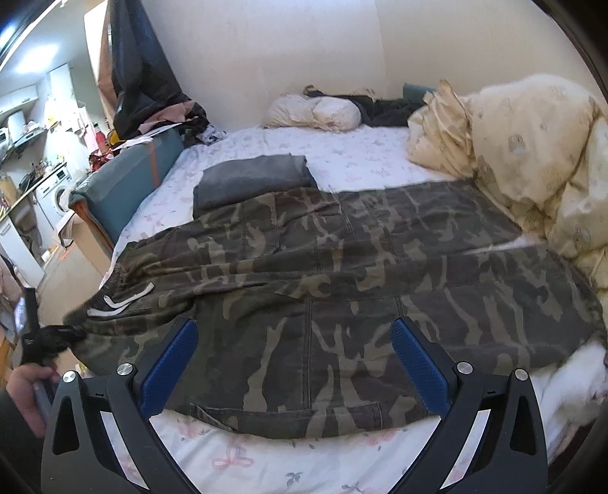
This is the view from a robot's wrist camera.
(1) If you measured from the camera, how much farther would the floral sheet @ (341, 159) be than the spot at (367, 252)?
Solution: 330 mm.
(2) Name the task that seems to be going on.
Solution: Folding clothes on a bed
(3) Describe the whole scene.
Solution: A pair of camouflage trousers is spread across a bed with a pale floral sheet, with a folded dark grey garment behind it and a bulky cream-coloured bedding pile on the right. Gripper jaws with blue pads are in the foreground, and a hand holding a dark device is at the left edge. A cluttered area with a white washing machine is visible in the background on the left.
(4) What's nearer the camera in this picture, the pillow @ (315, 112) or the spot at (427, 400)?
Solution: The spot at (427, 400).
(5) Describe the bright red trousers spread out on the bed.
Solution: The trousers on the bed are not red; they have a dark camouflage pattern in green, brown and black tones.
